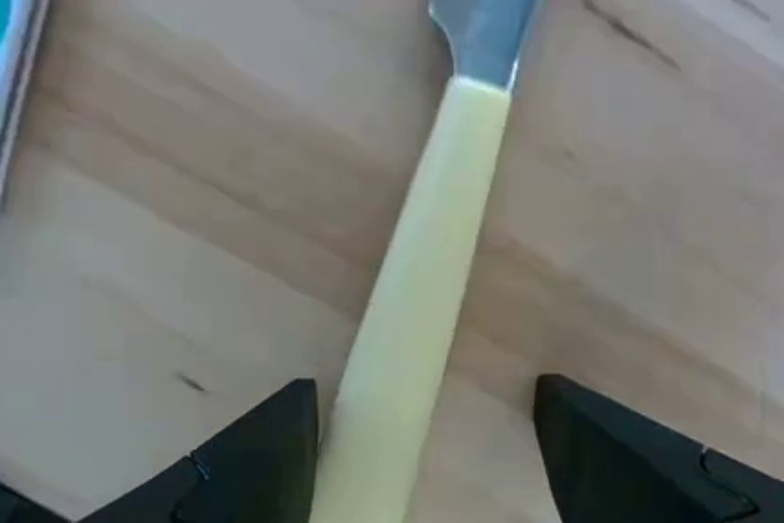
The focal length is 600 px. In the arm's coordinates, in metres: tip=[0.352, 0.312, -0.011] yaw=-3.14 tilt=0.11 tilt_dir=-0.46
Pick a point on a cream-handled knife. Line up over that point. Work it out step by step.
Cream-handled knife: at (415, 329)
Going straight down, the gripper lands at: (442, 406)
Offset right in the image ≈ -0.004 m
Offset up in the image ≈ 0.019 m
Image right, in the arm's axes = (cos(yaw), sin(yaw)) = (cos(-3.14), sin(-3.14)) = (-1.000, -0.002)
Image up, in the arm's axes = (-sin(yaw), cos(yaw)) = (0.002, -1.000)
Move = offset right × image right + offset up × image up = -0.004 × (-1.000, -0.002) + 0.019 × (0.002, -1.000) = (0.004, -0.019) m
Goal = tip + move = (0.352, 0.312) + (0.004, -0.019) = (0.356, 0.293) m
Distance to move = √(0.004² + (-0.019)²) = 0.019 m
Lined up already (within 0.02 m)? 0.019 < 0.02, so yes
